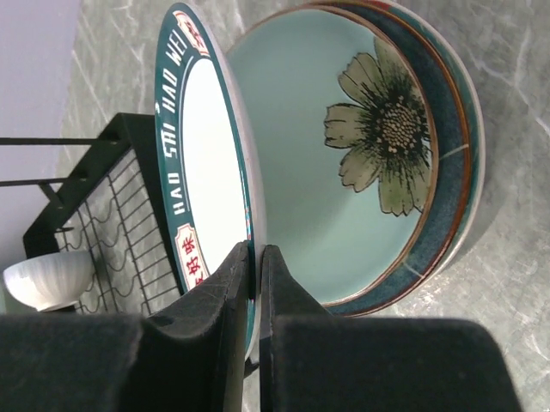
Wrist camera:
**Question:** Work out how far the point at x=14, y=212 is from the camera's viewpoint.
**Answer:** 27.1in

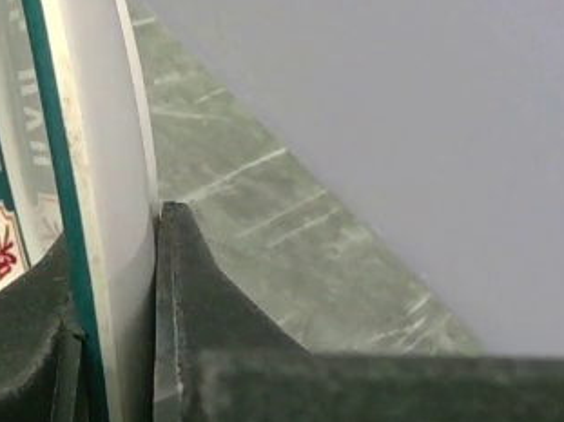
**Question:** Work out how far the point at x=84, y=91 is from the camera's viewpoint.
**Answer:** 3.7in

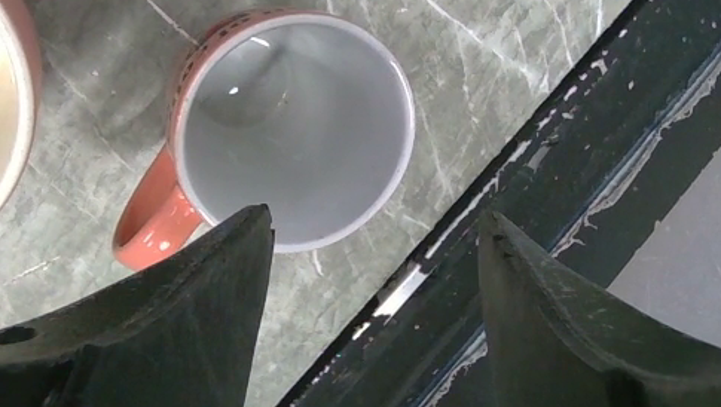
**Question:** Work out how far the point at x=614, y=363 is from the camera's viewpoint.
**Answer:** 2.5in

